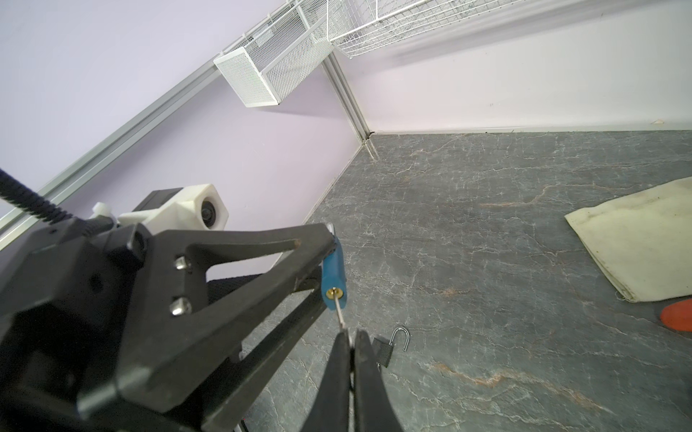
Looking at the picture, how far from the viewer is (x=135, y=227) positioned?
0.337 ft

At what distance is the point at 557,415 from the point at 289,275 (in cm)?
33.9

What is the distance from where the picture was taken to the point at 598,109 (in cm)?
43.3

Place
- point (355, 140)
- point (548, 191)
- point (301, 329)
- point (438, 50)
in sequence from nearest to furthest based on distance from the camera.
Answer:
1. point (301, 329)
2. point (548, 191)
3. point (438, 50)
4. point (355, 140)

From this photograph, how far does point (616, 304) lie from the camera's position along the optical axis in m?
0.285

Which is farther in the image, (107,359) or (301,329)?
(301,329)

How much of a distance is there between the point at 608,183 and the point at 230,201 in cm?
70.8

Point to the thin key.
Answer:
(340, 310)

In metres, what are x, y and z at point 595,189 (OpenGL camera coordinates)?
(0.377, 0.026, -0.372)

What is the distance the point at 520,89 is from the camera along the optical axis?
0.486 metres

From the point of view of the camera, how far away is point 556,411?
0.843 ft

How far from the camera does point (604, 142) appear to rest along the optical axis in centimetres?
41.1

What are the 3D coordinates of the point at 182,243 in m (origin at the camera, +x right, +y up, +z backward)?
(-0.075, -0.015, -0.108)

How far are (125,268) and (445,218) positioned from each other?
46.3 centimetres

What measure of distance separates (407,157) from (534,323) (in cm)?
43.1

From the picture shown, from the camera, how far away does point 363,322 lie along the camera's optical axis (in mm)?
420

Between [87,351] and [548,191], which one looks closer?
[87,351]

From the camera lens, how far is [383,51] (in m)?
0.605
